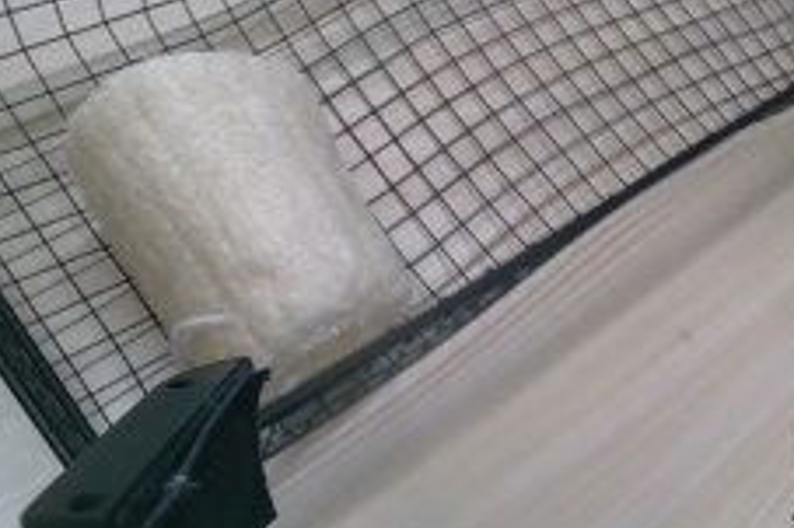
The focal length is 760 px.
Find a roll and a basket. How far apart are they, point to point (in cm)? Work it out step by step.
Roll: at (236, 225), depth ≈ 17.1 cm
Basket: at (631, 145), depth ≈ 29.6 cm
Offset across the image ≈ 12.8 cm
Depth offset = 29.6 - 17.1 = 12.5 cm
Total distance = √(offset across the image² + depth offset²) = √(12.8² + 12.5²) = 17.9 cm
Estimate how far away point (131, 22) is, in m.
0.246
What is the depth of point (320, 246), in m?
0.174
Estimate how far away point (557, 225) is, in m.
0.275
